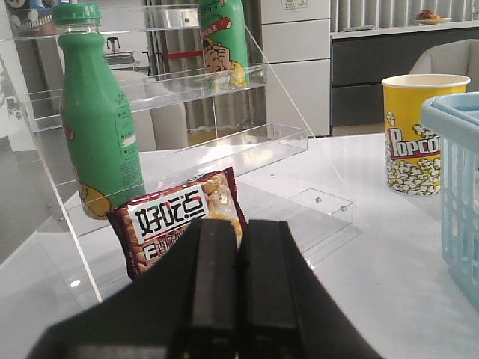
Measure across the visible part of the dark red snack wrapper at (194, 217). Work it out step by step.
Physical size ≈ 12.8 cm
Edge pixels: (120, 242), (237, 203)
Size in pixels = √((237 − 120)² + (242 − 203)²) = 123 px
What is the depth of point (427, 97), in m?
0.518
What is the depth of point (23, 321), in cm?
38.8
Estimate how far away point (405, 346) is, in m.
0.320
